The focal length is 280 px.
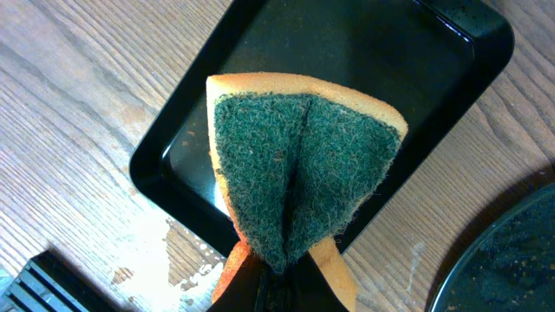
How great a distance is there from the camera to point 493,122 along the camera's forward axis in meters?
0.239

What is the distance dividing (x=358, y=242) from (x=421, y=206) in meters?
0.065

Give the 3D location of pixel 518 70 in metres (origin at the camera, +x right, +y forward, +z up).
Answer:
(0.199, 0.232, 0.072)

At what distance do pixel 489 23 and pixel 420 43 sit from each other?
47 mm

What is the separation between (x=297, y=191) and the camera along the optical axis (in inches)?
3.00

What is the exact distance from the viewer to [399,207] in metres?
0.256

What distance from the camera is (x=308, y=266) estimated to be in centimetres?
7.4

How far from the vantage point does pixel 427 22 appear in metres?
0.231

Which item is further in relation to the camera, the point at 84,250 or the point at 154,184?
the point at 84,250

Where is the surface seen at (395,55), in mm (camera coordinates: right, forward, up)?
(99, 237, 85)

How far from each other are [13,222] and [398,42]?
42.9 centimetres

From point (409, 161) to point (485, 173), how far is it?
0.078 m

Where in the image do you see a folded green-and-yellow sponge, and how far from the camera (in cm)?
(295, 165), 7.5 cm

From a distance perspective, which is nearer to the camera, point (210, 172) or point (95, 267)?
point (210, 172)

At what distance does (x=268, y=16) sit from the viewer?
0.804 feet

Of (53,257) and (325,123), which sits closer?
(325,123)

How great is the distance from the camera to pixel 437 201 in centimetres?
25.2

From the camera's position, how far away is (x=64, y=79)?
275 mm
